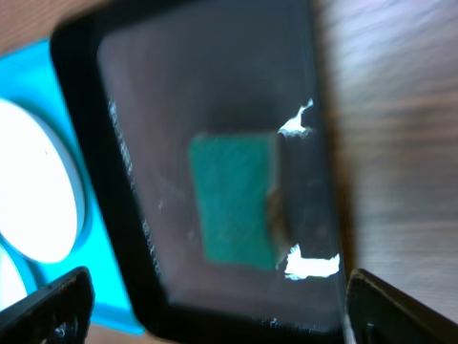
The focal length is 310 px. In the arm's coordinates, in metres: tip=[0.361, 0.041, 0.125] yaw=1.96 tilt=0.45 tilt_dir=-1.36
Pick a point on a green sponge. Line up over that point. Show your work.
Green sponge: pixel (233, 159)
Spot straight below the gripper: (304, 163)
Gap right in the picture ≈ -0.050 m
Gap up in the picture ≈ -0.004 m
Picture right, in the arm's axes = (cos(yaw), sin(yaw)) = (cos(1.96), sin(1.96)) = (-0.379, 0.925)
Picture up, in the arm's axes = (-sin(yaw), cos(yaw)) = (-0.925, -0.379)
Move = gap right · picture right + gap up · picture up = -0.050 · (-0.379, 0.925) + (-0.004) · (-0.925, -0.379) = (0.023, -0.045) m
New position = tip + move = (0.361, 0.041) + (0.023, -0.045) = (0.384, -0.004) m
Distance to move = √(0.023² + (-0.045)²) = 0.051 m
Already lined up (within 0.02 m)? 0.051 ≥ 0.02, so no
